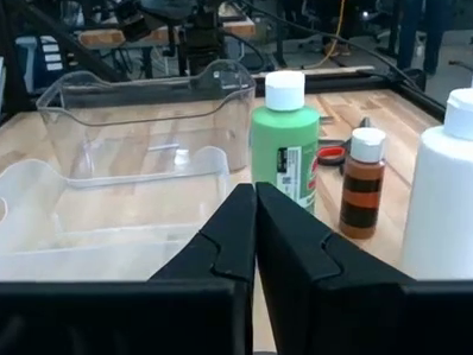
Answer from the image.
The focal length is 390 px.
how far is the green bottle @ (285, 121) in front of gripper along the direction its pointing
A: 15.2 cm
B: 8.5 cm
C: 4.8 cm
A

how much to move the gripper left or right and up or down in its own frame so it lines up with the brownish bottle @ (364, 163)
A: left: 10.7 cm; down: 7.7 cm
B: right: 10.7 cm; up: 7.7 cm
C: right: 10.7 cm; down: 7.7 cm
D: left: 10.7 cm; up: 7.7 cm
C

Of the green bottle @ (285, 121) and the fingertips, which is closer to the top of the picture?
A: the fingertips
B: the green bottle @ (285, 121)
B

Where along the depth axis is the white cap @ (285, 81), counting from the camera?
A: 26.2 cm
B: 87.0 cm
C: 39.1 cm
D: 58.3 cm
A

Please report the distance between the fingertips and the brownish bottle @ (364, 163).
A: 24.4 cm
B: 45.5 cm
A

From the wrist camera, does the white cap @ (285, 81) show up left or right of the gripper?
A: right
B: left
A

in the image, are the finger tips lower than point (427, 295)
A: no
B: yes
A

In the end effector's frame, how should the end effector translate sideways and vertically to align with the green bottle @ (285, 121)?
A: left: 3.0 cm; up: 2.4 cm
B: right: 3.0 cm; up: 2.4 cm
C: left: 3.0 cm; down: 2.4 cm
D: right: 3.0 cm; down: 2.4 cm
D

